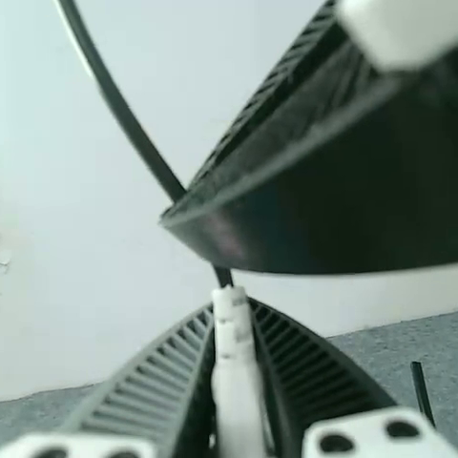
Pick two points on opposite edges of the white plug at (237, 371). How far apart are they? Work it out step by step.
Real size ≈ 1.1 cm
Edge pixels: (212, 374), (259, 370)
Size in pixels = √((259 − 212)² + (374 − 370)²) = 47 px
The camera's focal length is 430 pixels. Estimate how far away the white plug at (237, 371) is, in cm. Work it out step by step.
Distance from the camera = focal length × real size / size in pixels = 430 × 1.1 / 47 = 10.1 cm
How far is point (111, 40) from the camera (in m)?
0.47
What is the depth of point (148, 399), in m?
0.08
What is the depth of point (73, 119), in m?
0.49
